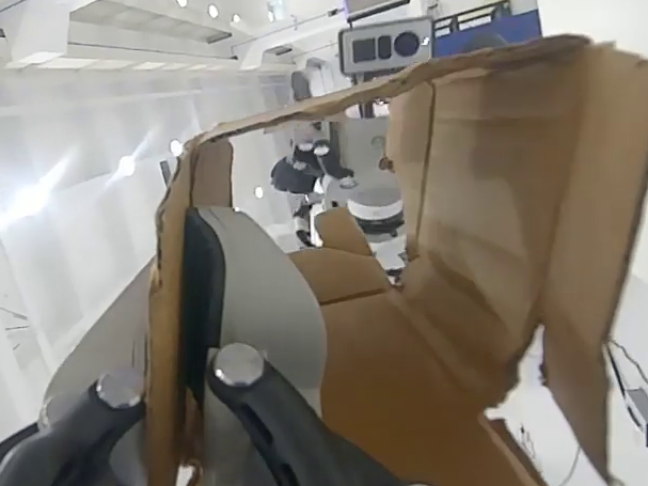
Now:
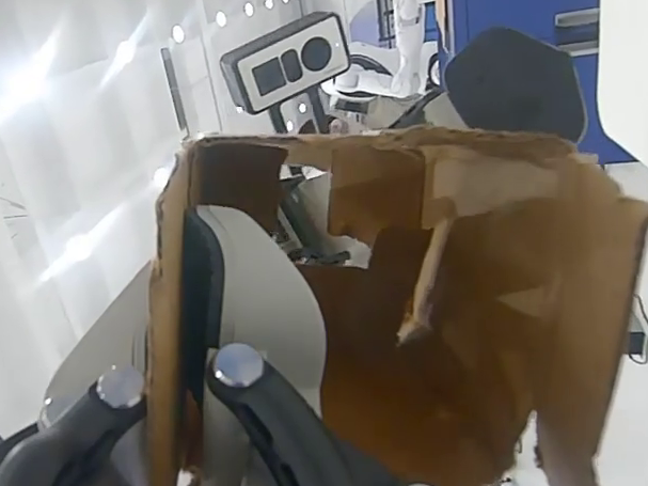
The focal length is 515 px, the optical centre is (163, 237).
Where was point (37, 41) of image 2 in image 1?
[43, 158]
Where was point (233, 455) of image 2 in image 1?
on the gripper
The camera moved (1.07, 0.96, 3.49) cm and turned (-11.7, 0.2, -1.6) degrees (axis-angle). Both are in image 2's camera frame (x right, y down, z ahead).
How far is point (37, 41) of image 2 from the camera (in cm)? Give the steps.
In image 1: (43, 158)
Lens distortion: small
With the camera's turn undone = (43, 158) rotated by (11.7, -0.2, 1.6) degrees = (38, 42)
Parallax in x = 38 - 37 = 1 px, too small to triangulate
Estimated depth ≈ 449.8 cm
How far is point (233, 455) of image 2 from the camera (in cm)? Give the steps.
In image 1: it moves with the camera, so can't triangulate
Estimated depth ≈ 8.7 cm
